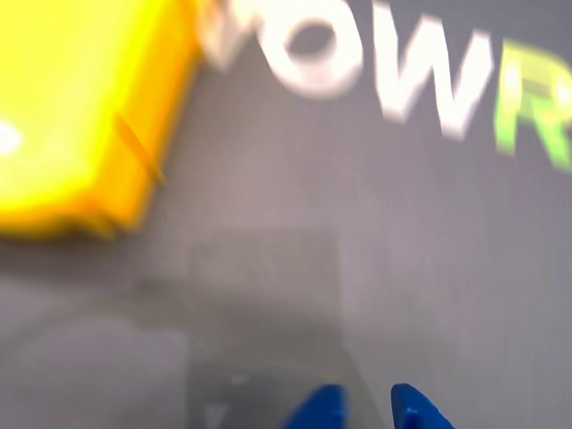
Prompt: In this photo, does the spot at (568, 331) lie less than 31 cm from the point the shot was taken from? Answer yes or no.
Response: yes

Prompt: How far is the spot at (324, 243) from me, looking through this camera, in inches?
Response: around 5.2 in

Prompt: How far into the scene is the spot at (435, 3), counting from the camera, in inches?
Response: around 6.4 in

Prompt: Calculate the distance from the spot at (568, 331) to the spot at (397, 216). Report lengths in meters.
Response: around 0.080 m

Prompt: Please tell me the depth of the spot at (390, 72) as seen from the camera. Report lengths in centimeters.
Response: around 15.3 cm

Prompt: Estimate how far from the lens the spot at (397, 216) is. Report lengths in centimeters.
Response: around 13.7 cm

